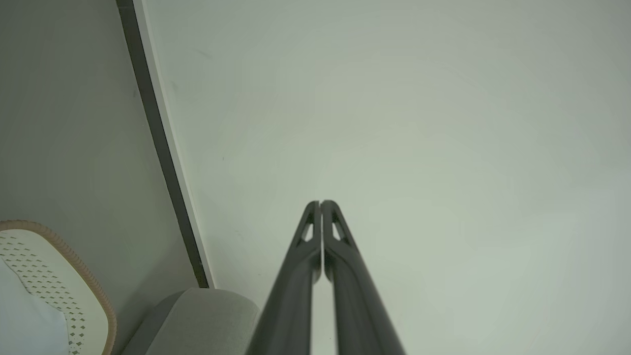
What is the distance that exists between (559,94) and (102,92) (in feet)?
3.71

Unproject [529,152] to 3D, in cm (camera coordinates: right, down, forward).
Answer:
(62.5, -7.3, 70.4)

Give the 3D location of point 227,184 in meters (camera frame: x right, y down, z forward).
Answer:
(-0.277, 0.023, 0.783)

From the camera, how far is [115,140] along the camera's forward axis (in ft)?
1.93

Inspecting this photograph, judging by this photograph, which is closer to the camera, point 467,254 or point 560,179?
point 560,179

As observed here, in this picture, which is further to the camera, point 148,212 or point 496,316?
point 496,316

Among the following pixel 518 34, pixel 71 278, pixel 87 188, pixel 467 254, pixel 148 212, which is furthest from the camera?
pixel 467 254

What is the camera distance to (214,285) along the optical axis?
0.98 metres

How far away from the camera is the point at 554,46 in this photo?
0.59 meters

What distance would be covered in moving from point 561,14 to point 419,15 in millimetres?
339

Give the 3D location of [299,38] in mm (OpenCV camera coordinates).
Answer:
(-37, -336, 607)

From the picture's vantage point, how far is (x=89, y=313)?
1.272 feet

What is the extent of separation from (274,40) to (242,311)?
2.315 feet

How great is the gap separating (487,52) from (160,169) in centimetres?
95.5

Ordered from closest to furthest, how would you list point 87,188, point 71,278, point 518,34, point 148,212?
point 71,278 → point 87,188 → point 518,34 → point 148,212

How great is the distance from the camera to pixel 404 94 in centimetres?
65.3

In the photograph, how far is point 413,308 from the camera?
1.00 m

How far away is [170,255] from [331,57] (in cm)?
78.4

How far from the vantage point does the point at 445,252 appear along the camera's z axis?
2.846ft

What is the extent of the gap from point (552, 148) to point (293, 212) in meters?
0.80

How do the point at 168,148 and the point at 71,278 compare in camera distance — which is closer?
the point at 71,278

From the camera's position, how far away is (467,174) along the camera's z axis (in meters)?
0.74

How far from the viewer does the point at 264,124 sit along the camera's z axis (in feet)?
2.29
